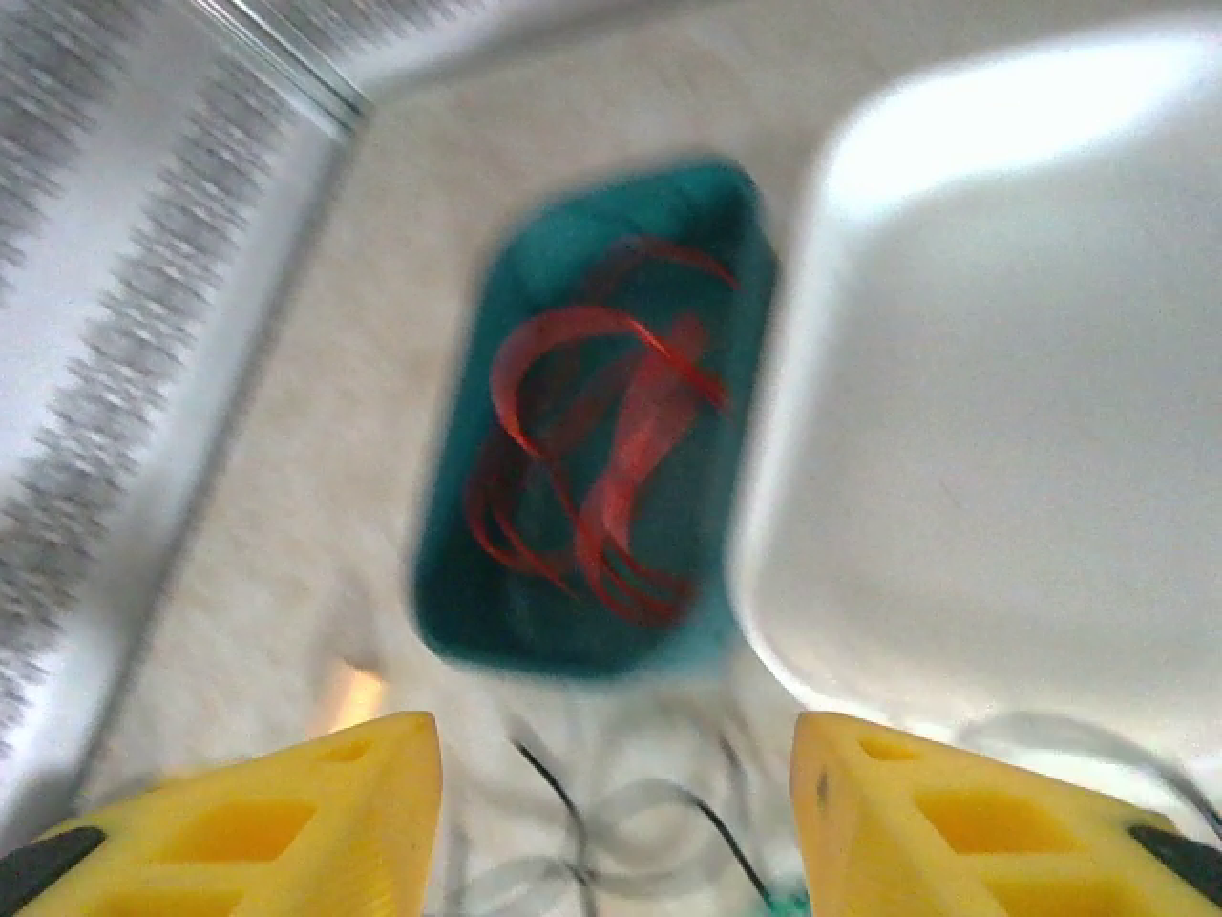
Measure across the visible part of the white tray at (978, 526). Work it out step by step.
Actual size: about 24.4 cm
Edges: (976, 62), (976, 719)
Apparent size = 719 - 62 = 657 px
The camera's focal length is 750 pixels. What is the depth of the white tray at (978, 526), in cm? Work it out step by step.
Distance from the camera = focal length * actual size / apparent size = 750 * 24.4 / 657 = 27.9 cm
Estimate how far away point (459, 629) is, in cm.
35.3
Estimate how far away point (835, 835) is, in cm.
7.9
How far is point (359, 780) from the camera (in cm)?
7.2
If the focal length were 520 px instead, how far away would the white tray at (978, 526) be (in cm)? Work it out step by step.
Distance from the camera = focal length * actual size / apparent size = 520 * 24.4 / 657 = 19.3 cm
